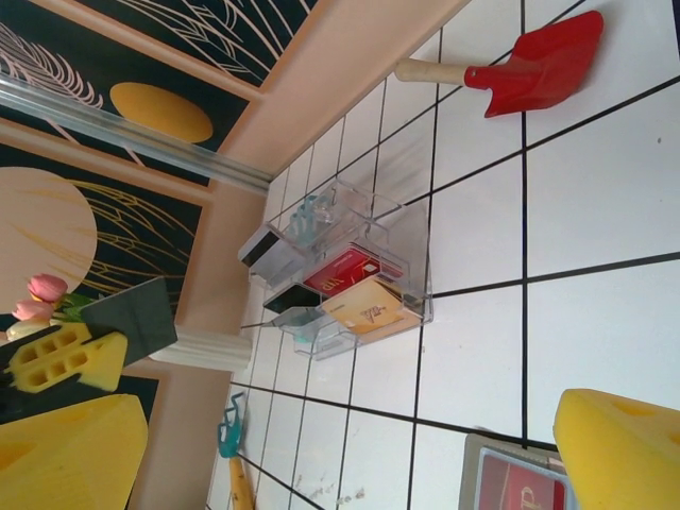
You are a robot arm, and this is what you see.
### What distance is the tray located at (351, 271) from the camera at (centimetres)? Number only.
35.8

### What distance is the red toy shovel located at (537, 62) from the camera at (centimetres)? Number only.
30.8

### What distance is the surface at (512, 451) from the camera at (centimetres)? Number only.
24.7

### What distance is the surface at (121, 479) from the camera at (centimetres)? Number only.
8.5

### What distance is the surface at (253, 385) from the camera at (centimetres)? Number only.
65.5

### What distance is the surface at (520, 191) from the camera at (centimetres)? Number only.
30.0

